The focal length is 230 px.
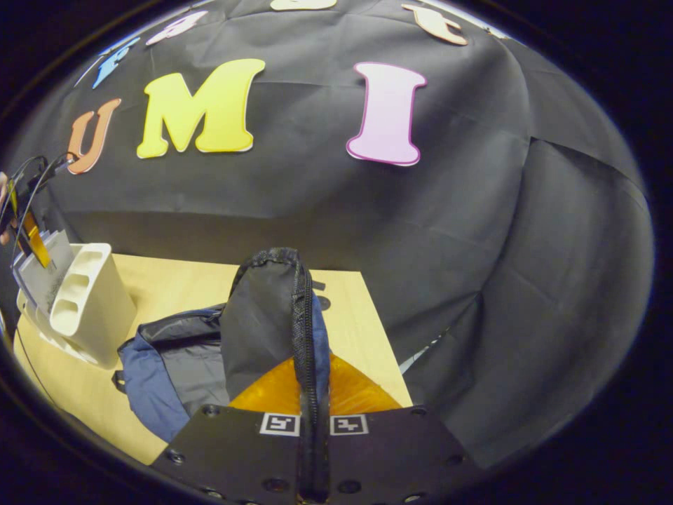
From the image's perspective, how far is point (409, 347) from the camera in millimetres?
828

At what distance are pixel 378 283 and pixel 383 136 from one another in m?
0.464

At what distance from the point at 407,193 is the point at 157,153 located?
2.167 ft

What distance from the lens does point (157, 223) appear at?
513 millimetres

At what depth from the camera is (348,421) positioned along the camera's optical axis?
2.32 inches

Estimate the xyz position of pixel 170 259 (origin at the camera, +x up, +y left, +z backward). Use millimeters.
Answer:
(-10, 524, -597)

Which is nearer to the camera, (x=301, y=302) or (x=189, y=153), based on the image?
(x=301, y=302)

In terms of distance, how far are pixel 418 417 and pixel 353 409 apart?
0.028 metres

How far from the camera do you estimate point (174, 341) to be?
0.300 meters

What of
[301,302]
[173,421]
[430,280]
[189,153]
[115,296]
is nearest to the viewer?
[301,302]

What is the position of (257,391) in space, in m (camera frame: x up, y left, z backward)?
(-0.071, 0.034, -0.082)

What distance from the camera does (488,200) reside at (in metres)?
0.538

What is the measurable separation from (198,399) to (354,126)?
2.107ft

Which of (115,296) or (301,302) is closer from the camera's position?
(301,302)

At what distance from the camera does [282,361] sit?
0.396 ft

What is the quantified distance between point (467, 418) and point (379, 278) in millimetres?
675

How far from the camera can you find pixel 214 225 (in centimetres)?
54.0

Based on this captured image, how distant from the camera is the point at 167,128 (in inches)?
15.26

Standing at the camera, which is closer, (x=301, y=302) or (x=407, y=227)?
(x=301, y=302)

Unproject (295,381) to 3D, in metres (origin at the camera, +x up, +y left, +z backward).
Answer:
(-0.070, 0.018, -0.094)

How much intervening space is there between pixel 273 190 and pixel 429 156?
379 mm

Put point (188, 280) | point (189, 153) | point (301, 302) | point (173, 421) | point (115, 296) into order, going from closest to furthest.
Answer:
point (301, 302) → point (173, 421) → point (115, 296) → point (189, 153) → point (188, 280)

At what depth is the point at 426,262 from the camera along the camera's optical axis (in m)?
0.639
